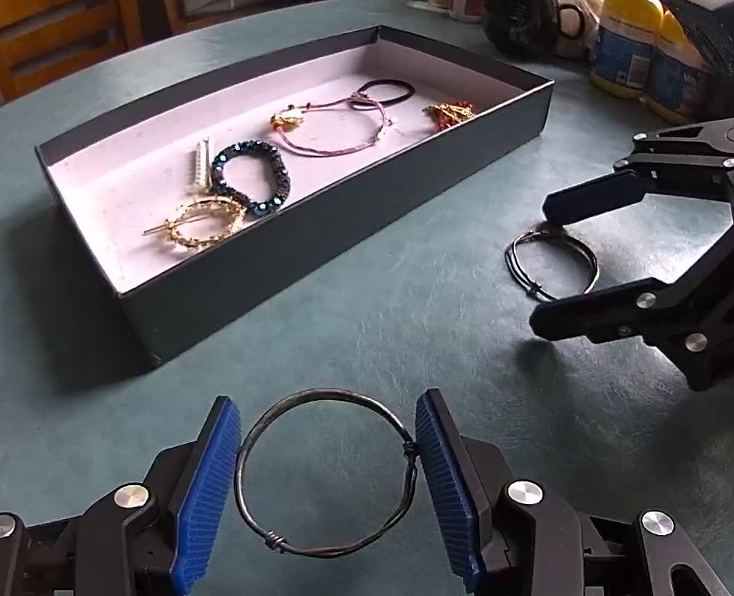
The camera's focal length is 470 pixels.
pixel x=18, y=263 depth estimate (cm) = 20.7
closer: pixel x=142, y=37 or pixel x=575, y=594 = pixel x=575, y=594
measured depth of pixel x=301, y=136 (cm) = 28.6
